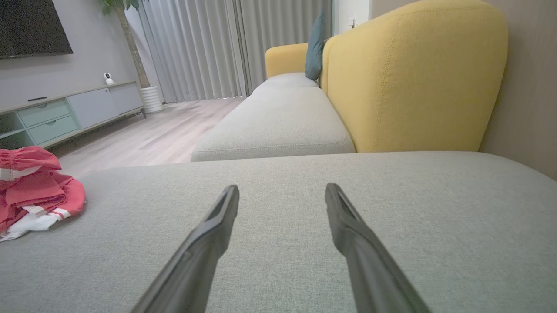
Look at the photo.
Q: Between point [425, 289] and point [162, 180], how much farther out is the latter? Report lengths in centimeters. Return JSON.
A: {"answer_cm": 25.5}
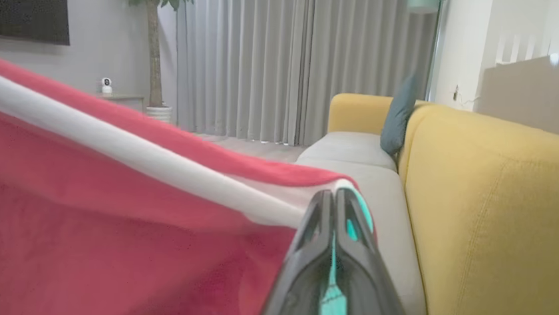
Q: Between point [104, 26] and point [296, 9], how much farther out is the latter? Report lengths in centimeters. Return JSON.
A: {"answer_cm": 53.5}
